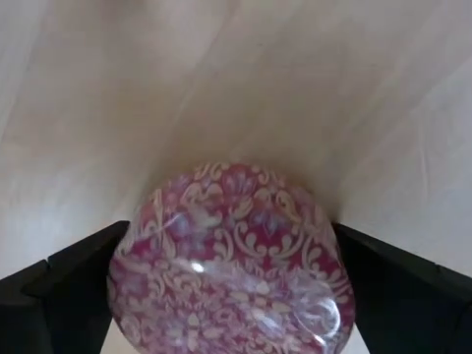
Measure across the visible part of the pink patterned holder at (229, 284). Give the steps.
Physical size ~ 5.6 cm
Opposite edges: (113, 258), (338, 258)
Size in the image = 338 - 113 = 225 px
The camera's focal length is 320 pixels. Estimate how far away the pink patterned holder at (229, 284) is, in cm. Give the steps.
Distance from the camera = focal length * physical size / size in the image = 320 * 5.6 / 225 = 8.0 cm
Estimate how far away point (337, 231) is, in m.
0.100
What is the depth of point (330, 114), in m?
0.088
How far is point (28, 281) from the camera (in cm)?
6.3
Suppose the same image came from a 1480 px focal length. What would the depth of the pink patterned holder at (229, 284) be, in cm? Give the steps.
Distance from the camera = focal length * physical size / size in the image = 1480 * 5.6 / 225 = 36.8 cm
